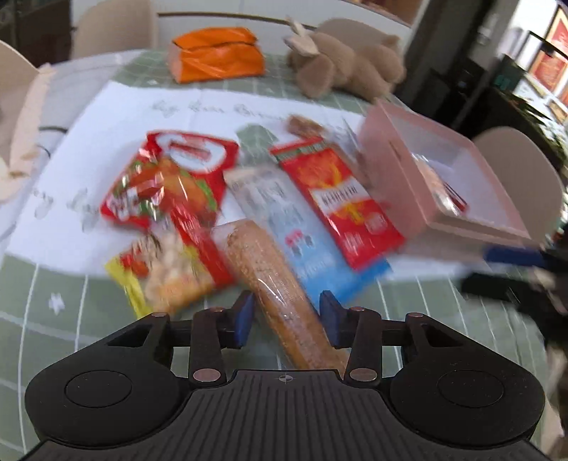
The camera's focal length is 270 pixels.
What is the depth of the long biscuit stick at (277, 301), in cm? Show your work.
True size ~ 2.6 cm
Opposite edges: (263, 311), (301, 286)
Apparent size = sqrt((301 - 263)**2 + (311 - 286)**2) = 45 px
Distance = focal length * true size / apparent size = 270 * 2.6 / 45 = 15.6 cm
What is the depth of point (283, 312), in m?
0.143
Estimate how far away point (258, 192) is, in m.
0.227
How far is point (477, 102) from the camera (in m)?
1.594
